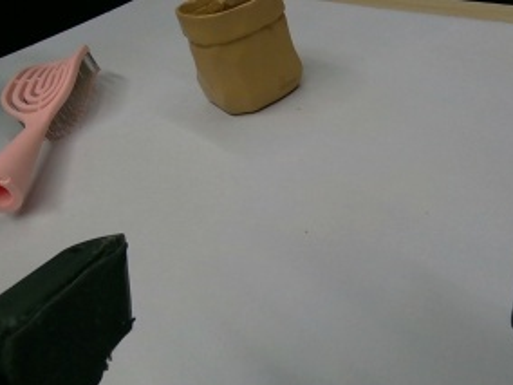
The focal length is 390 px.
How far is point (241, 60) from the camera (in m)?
0.280
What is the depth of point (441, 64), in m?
0.309
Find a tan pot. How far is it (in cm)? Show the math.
Position in the image: (237, 33)
Edge pixels: (195, 64), (290, 36)
Span in pixels = √((290 − 195)² + (64 − 36)²) = 99 px
Physical span ≈ 7.4 cm
Distance = focal length × physical span ÷ span in pixels = 390 × 7.4 ÷ 99 = 29.2 cm
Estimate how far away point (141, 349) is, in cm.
18.4
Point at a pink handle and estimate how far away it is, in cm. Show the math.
Position in the image: (0, 185)
Edge pixels: (0, 151), (30, 182)
Span in pixels = √((30 − 0)² + (182 − 151)²) = 43 px
Physical span ≈ 3.1 cm
Distance = focal length × physical span ÷ span in pixels = 390 × 3.1 ÷ 43 = 28.1 cm
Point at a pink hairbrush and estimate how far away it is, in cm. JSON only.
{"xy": [44, 96], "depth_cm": 33.3}
